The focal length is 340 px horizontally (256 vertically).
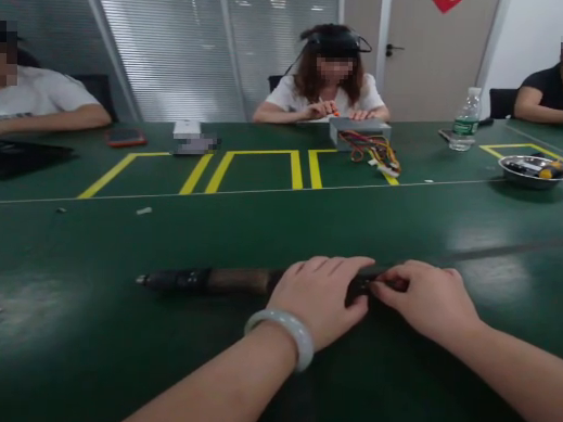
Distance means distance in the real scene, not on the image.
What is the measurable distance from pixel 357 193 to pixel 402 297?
365mm

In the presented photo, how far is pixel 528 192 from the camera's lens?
63.0cm

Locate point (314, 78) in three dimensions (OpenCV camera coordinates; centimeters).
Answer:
(11.4, -60.9, 111.1)

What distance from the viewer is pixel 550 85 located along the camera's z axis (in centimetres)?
113.7

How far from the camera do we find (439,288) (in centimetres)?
34.9

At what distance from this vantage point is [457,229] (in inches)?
21.35

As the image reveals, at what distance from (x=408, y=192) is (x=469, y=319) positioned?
415 millimetres

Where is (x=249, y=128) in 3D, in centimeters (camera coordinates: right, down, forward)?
(-9.7, -35.6, 111.5)

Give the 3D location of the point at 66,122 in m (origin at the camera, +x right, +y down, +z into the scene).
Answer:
(-0.583, -0.340, 1.090)

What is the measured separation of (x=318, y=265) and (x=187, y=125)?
2.905 feet

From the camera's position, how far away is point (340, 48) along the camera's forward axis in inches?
39.93

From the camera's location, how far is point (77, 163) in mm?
917

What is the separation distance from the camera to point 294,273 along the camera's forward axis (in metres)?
0.396

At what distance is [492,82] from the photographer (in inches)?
94.90

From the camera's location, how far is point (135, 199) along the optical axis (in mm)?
735
